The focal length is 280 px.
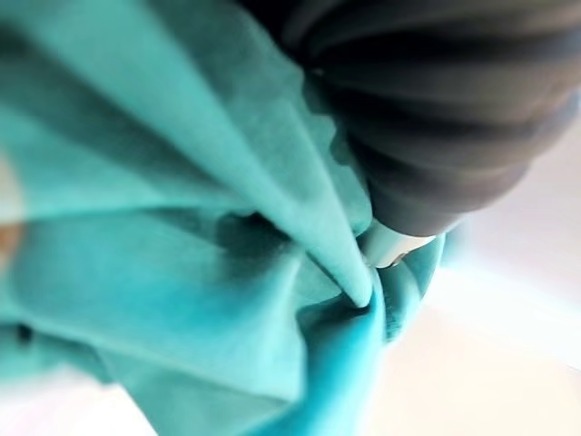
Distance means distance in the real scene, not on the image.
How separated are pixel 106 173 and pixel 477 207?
95 millimetres

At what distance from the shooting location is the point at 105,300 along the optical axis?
5.6 cm

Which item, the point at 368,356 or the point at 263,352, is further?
the point at 368,356

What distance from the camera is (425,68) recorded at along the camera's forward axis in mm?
53

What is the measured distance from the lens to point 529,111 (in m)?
0.05

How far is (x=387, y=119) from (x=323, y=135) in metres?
0.01

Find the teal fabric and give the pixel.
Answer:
[181,235]

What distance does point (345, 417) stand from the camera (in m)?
0.10

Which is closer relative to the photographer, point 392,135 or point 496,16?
point 496,16

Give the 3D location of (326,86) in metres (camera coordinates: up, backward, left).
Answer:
(0.036, -0.070, -0.007)

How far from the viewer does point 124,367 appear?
0.09m

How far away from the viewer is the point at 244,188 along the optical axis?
6.0 centimetres

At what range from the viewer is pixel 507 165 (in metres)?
0.06

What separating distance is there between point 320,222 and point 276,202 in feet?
0.05

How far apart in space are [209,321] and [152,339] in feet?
0.04

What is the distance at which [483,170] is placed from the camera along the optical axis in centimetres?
6.5

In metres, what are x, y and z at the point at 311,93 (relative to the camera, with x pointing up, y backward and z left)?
(0.032, -0.065, -0.004)

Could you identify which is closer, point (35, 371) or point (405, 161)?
point (405, 161)
